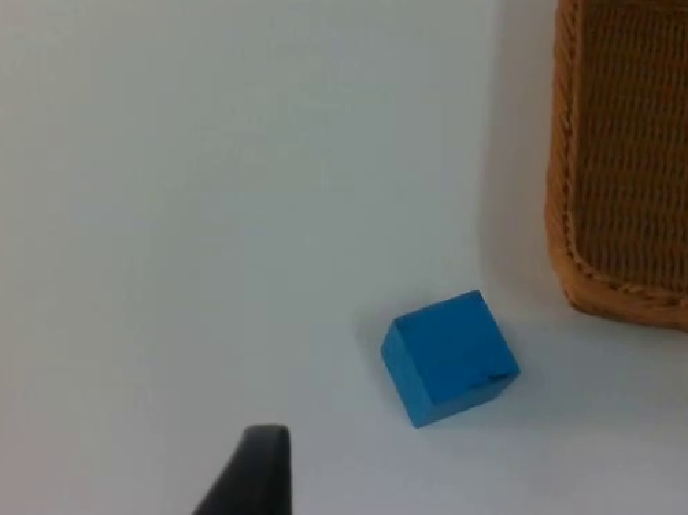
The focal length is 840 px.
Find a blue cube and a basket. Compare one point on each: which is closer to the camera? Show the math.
Blue cube: pixel (448, 358), depth: about 41.6 cm
Basket: pixel (646, 214), depth: about 51.0 cm
Compare the depths: 41.6 < 51.0
Closer: blue cube
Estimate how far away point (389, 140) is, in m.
0.53
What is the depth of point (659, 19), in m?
0.58
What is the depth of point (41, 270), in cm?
47.1
